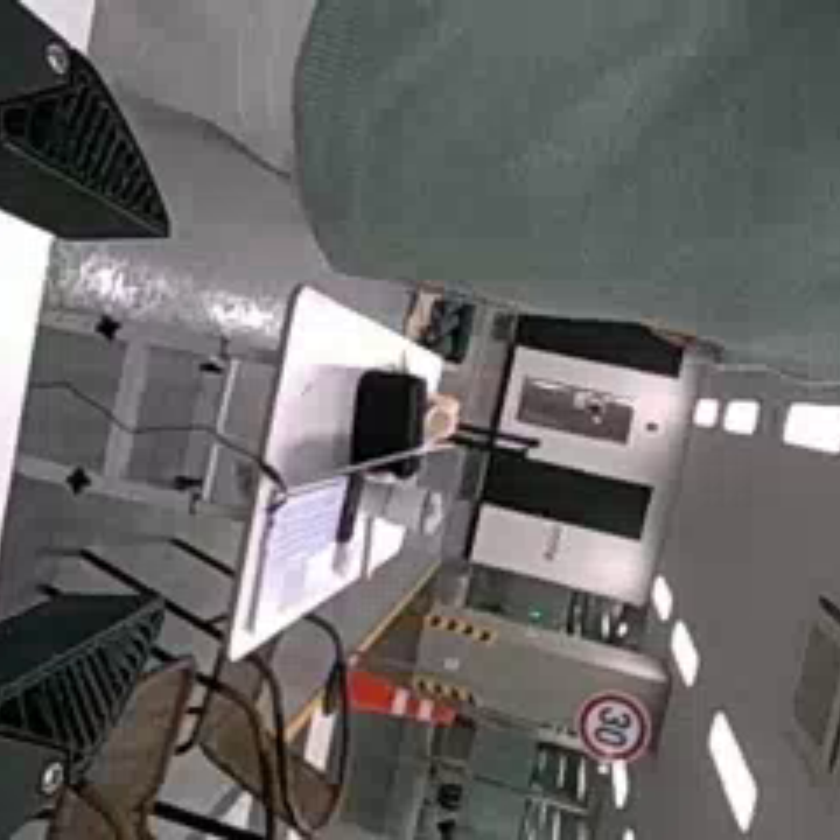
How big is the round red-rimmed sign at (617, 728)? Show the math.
Physical size ≈ 43.3 cm
Opposite edges: (579, 728), (649, 728)
Size in the image = 649 - 579 = 70 px
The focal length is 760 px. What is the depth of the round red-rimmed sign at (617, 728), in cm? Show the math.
Depth = focal length · physical size / size in the image = 760 · 43.3 / 70 = 470.1 cm
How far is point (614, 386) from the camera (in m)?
9.541
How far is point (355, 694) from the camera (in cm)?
466.4
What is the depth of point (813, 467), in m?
4.867
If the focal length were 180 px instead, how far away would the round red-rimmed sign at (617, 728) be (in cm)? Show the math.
Depth = focal length · physical size / size in the image = 180 · 43.3 / 70 = 111.3 cm
